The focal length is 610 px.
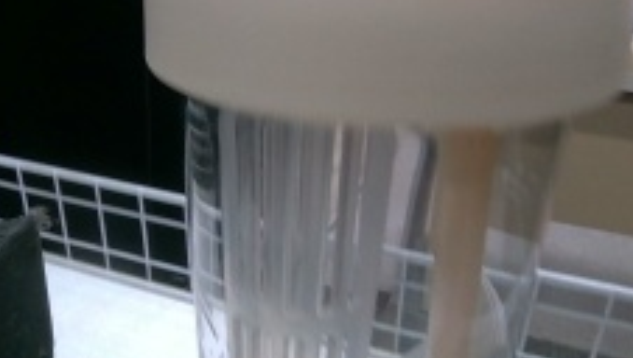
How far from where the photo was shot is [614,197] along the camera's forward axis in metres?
1.46

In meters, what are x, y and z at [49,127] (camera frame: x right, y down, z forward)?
(-0.624, -0.120, 1.399)

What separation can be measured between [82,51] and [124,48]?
0.331ft

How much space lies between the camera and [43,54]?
1.33 m

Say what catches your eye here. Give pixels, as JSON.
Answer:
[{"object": "cup", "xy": [362, 325]}, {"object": "pale stick", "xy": [446, 337]}]

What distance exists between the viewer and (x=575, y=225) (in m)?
1.52

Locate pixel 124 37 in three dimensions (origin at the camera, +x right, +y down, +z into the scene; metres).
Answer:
(-0.415, -0.305, 1.308)

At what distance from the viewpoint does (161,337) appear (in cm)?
26.2

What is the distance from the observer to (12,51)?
51.01 inches

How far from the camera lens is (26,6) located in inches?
50.11

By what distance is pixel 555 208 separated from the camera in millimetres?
1526

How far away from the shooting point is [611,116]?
1406 millimetres

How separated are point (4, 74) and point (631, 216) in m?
1.47
